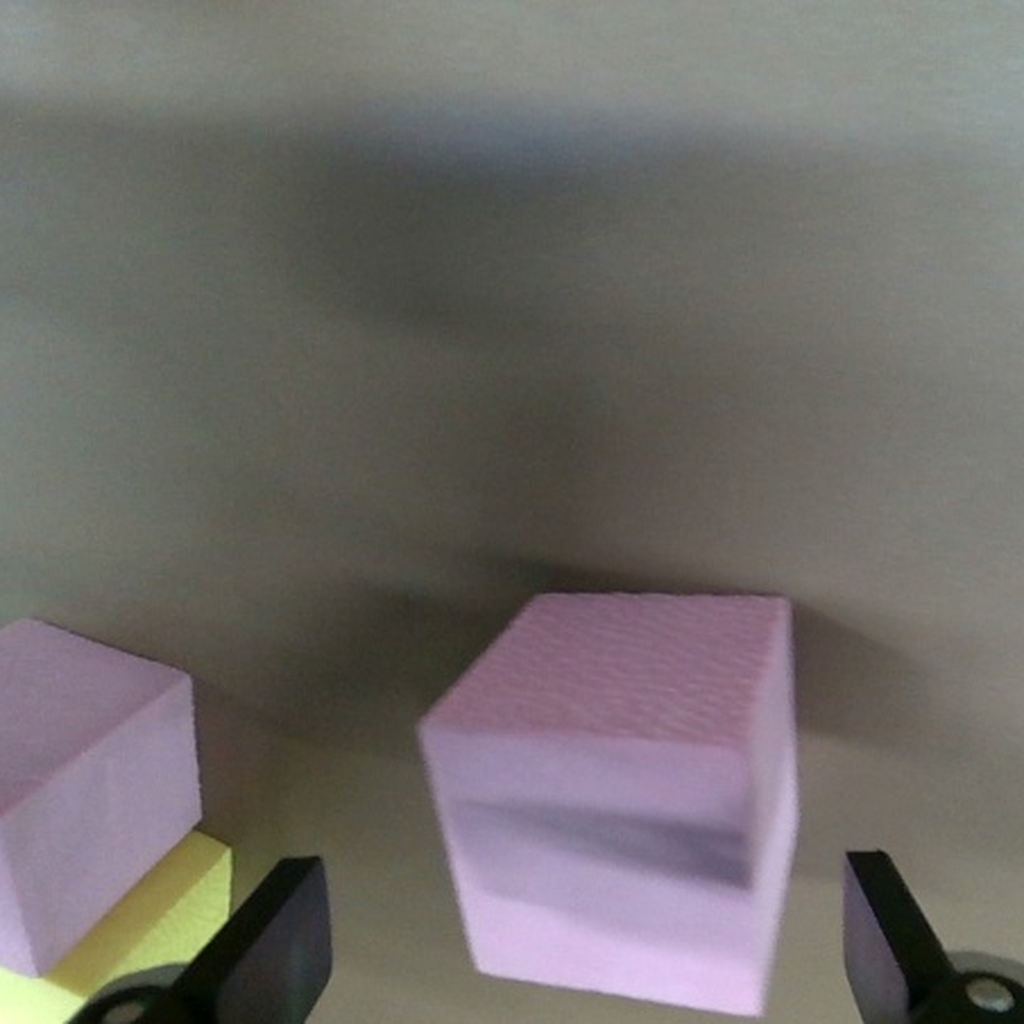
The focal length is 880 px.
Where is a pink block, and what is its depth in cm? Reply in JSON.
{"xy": [619, 791], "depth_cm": 15.2}
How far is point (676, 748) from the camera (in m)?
0.15
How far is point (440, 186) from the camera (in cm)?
17.8
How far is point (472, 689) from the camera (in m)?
0.17
